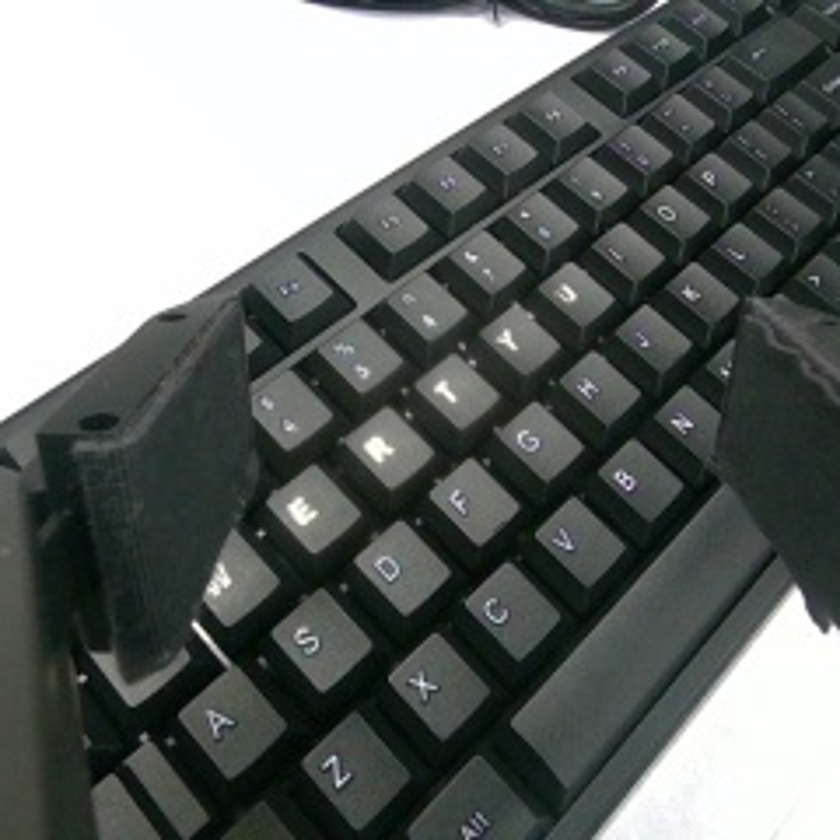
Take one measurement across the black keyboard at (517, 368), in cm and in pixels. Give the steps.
Real size ≈ 12.6 cm
Opposite edges: (324, 218), (784, 577)
Apparent size = √((784 − 324)² + (577 − 218)²) = 584 px
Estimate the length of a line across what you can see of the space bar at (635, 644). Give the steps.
Real size ≈ 1.5 cm
Opposite edges: (604, 617), (670, 675)
Apparent size = √((670 − 604)² + (675 − 617)²) = 88 px
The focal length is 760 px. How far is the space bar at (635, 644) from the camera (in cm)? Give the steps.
Depth = focal length × real size ÷ apparent size = 760 × 1.5 ÷ 88 = 13.0 cm
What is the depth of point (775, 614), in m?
0.16
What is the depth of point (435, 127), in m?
0.22
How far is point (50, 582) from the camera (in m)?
0.07
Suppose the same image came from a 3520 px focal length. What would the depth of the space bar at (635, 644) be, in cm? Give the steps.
Depth = focal length × real size ÷ apparent size = 3520 × 1.5 ÷ 88 = 60.0 cm
